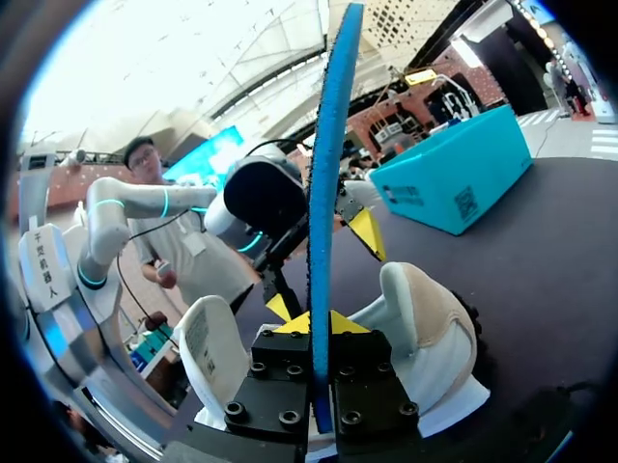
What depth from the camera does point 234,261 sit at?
0.968 m

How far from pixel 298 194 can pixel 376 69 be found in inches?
298.18

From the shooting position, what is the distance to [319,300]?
2.70 inches

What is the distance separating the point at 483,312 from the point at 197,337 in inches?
9.21

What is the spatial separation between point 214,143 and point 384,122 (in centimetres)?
620.9

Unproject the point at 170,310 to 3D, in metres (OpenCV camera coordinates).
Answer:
(-2.202, 1.054, 2.202)

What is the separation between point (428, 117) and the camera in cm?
494.3

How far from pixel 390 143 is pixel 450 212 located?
535.9 centimetres

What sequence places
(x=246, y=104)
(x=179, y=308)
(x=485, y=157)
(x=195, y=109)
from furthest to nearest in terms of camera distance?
(x=246, y=104), (x=195, y=109), (x=179, y=308), (x=485, y=157)

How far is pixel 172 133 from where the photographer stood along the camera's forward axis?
3.776 metres

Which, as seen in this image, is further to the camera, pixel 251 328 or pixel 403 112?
pixel 403 112

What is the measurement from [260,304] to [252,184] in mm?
504

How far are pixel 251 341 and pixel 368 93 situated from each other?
25.475 feet

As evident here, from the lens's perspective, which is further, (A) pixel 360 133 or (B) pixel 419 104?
(A) pixel 360 133

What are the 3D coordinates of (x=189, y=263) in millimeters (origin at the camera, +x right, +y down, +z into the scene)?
(-608, 121, 785)

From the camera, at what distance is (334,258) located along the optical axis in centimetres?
58.2

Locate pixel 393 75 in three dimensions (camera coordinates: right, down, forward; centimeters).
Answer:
(241.3, -550.7, 497.9)

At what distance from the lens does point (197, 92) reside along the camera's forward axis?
342.6cm

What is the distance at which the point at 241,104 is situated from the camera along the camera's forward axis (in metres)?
4.752

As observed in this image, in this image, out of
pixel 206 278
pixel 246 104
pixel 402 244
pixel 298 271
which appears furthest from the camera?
pixel 246 104

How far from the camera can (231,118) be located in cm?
491.8

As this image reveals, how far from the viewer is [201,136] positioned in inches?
175.16

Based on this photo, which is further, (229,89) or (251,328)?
(229,89)
